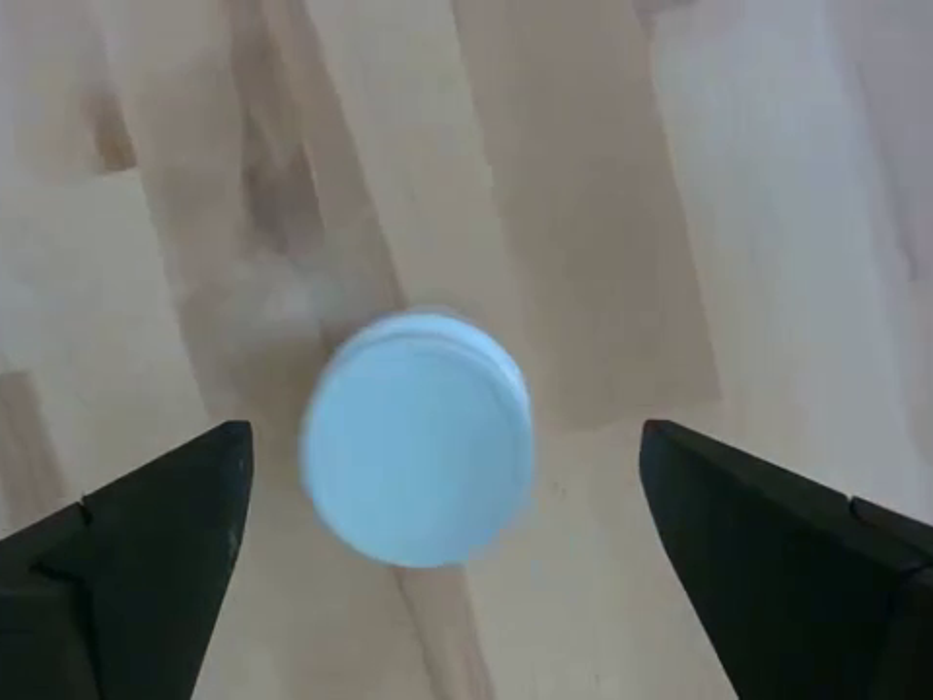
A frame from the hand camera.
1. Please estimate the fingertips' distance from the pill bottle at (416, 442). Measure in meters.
0.018
